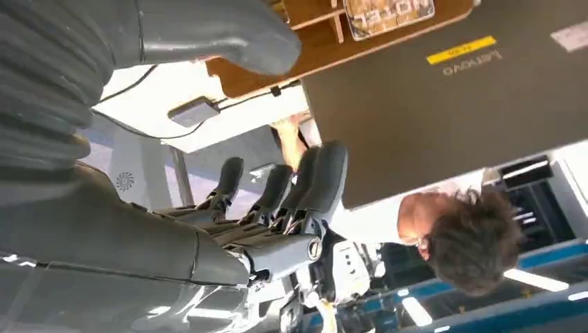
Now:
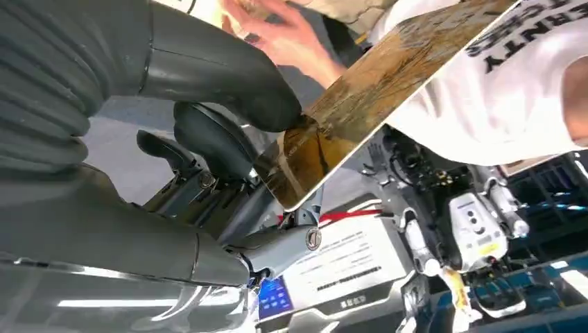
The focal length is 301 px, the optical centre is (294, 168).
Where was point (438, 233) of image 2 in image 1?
[321, 270]
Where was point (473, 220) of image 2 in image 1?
[348, 263]
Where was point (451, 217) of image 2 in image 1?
[333, 258]
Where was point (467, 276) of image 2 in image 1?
[337, 307]
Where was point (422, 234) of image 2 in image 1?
[309, 270]
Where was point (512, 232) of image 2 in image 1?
[374, 272]
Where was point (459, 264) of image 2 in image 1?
[333, 297]
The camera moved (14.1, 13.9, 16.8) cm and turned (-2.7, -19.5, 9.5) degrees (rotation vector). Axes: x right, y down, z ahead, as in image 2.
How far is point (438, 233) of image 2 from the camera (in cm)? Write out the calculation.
Same point in image 1: (321, 270)
Lens distortion: small
Corrected for the turn = (321, 270) rotated by (2.7, 19.5, -9.5) degrees = (448, 249)
Shift in y = 249 - 233 = 16 px
Pixels from centre = 249 - 168 = 81 px
Depth = (focal length * move down - pixels from centre * move ahead) / shift = (301 * 13.9 - 81 * 16.8) / 16 = (4183.9 - 1360.8) / 16 = 2823.1 / 16 = 176.4 cm
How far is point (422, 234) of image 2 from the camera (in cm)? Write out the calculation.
Same point in image 1: (309, 270)
Lens distortion: small
Corrected for the turn = (309, 270) rotated by (2.7, 19.5, -9.5) degrees = (434, 250)
Shift in y = 250 - 234 = 16 px
Pixels from centre = 250 - 168 = 82 px
Depth = (focal length * move down - pixels from centre * move ahead) / shift = (301 * 13.9 - 82 * 16.8) / 16 = (4183.9 - 1377.6) / 16 = 2806.3 / 16 = 175.4 cm
